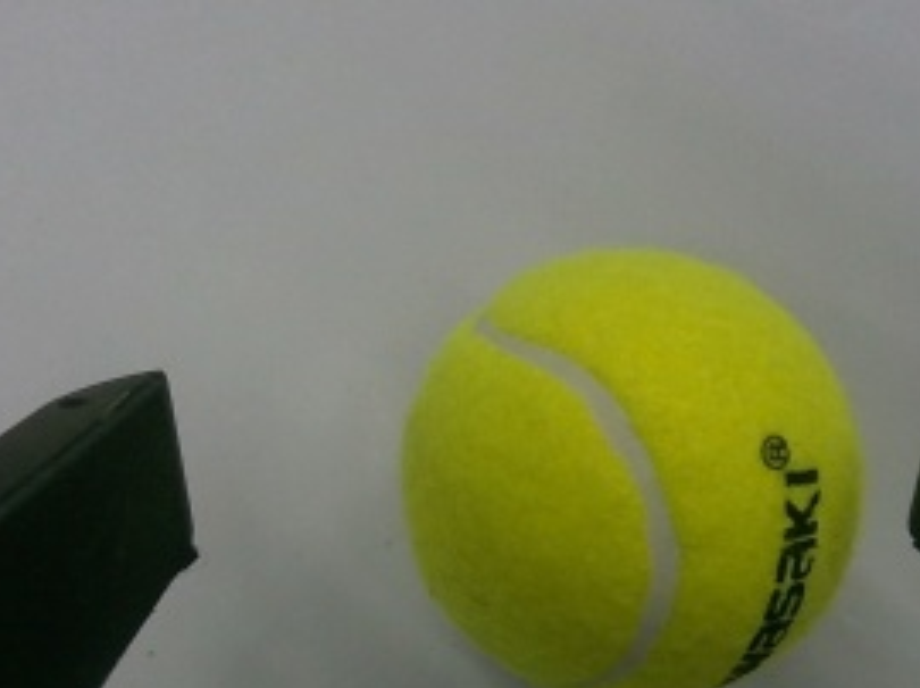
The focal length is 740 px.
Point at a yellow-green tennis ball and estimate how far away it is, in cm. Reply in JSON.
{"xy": [632, 444], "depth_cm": 8.4}
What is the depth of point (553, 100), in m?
0.171
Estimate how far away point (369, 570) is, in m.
0.150
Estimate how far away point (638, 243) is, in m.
0.160
